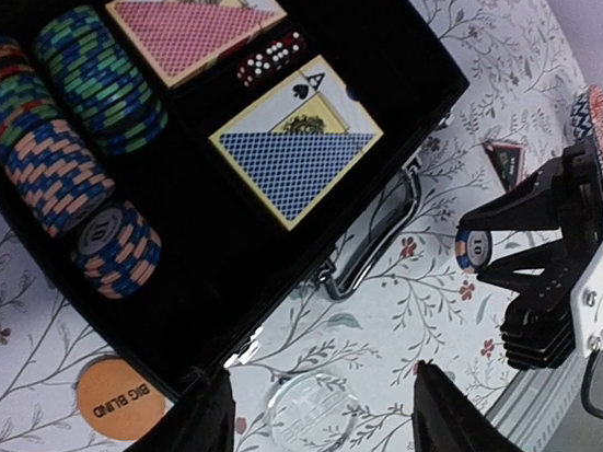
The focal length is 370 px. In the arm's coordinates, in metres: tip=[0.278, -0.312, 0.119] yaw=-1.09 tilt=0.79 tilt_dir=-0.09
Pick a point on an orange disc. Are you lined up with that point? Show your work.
Orange disc: at (122, 398)
Going straight down, the gripper lands at: (241, 333)
Gap right in the picture ≈ -0.058 m
Gap up in the picture ≈ -0.043 m
Picture right, in the arm's axes = (cos(yaw), sin(yaw)) = (cos(-1.09), sin(-1.09)) = (0.462, -0.887)
Picture up, in the arm's axes = (-sin(yaw), cos(yaw)) = (0.887, 0.462)
Move = gap right * picture right + gap up * picture up = -0.058 * (0.462, -0.887) + (-0.043) * (0.887, 0.462) = (-0.065, 0.032) m
New position = tip + move = (0.278, -0.312) + (-0.065, 0.032) = (0.213, -0.280) m
Length of the move = sqrt((-0.065)^2 + 0.032^2) = 0.072 m
Lined up (within 0.02 m)? 0.072 >= 0.02, so no
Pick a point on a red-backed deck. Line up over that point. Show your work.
Red-backed deck: at (195, 30)
Going straight down, the gripper lands at: (241, 333)
Gap right in the picture ≈ -0.033 m
Gap up in the picture ≈ 0.157 m
Picture right, in the arm's axes = (cos(yaw), sin(yaw)) = (cos(-1.09), sin(-1.09)) = (0.462, -0.887)
Picture up, in the arm's axes = (-sin(yaw), cos(yaw)) = (0.887, 0.462)
Move = gap right * picture right + gap up * picture up = -0.033 * (0.462, -0.887) + 0.157 * (0.887, 0.462) = (0.124, 0.102) m
New position = tip + move = (0.278, -0.312) + (0.124, 0.102) = (0.402, -0.210) m
Length of the move = sqrt(0.124^2 + 0.102^2) = 0.161 m
Lined up already (within 0.02 m)? 0.161 >= 0.02, so no
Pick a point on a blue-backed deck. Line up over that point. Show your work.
Blue-backed deck: at (296, 145)
Going straight down, the gripper lands at: (241, 333)
Gap right in the picture ≈ 0.031 m
Gap up in the picture ≈ 0.098 m
Picture right, in the arm's axes = (cos(yaw), sin(yaw)) = (cos(-1.09), sin(-1.09)) = (0.462, -0.887)
Picture up, in the arm's axes = (-sin(yaw), cos(yaw)) = (0.887, 0.462)
Move = gap right * picture right + gap up * picture up = 0.031 * (0.462, -0.887) + 0.098 * (0.887, 0.462) = (0.101, 0.018) m
New position = tip + move = (0.278, -0.312) + (0.101, 0.018) = (0.379, -0.294) m
Length of the move = sqrt(0.101^2 + 0.018^2) = 0.103 m
Lined up already (within 0.02 m)? 0.103 >= 0.02, so no
